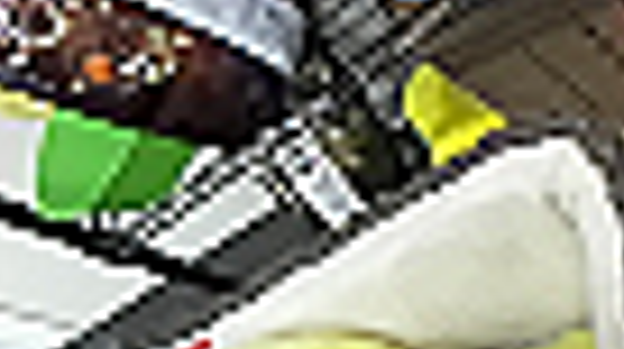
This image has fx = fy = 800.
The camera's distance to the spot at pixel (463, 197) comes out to 32 cm.
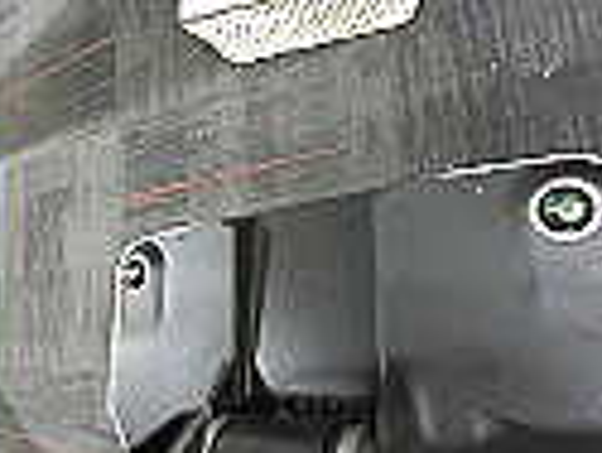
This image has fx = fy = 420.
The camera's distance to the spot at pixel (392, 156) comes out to 74 cm.
